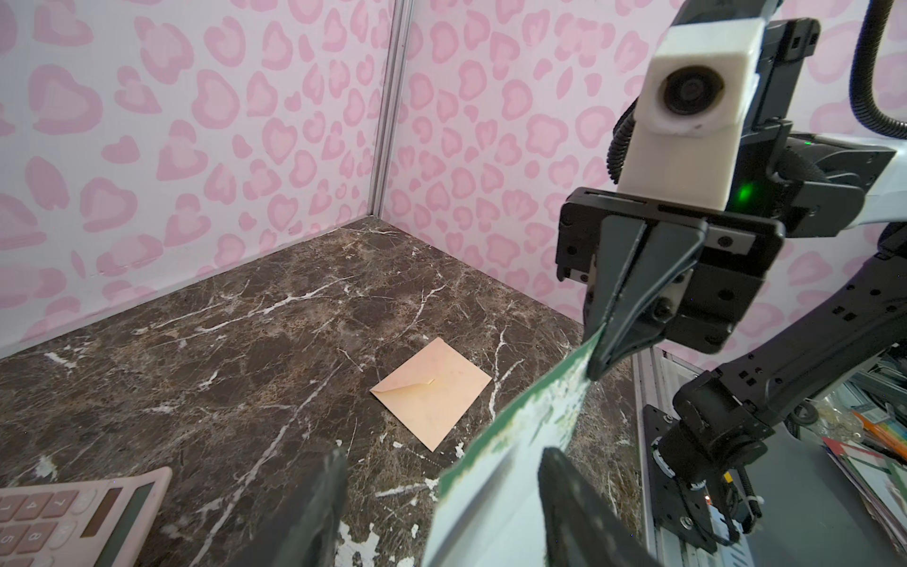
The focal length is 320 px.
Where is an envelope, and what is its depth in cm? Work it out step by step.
Location: (436, 384)
Opposite edges: (401, 365), (462, 415)
Size in pixels = √((462 − 401)² + (415 − 365)²) = 79 px
Physical size ≈ 11.2 cm
Distance = focal length × physical size ÷ size in pixels = 320 × 11.2 ÷ 79 = 45.4 cm
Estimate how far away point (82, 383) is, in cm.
34.7
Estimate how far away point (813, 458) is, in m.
0.551
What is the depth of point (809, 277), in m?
0.574
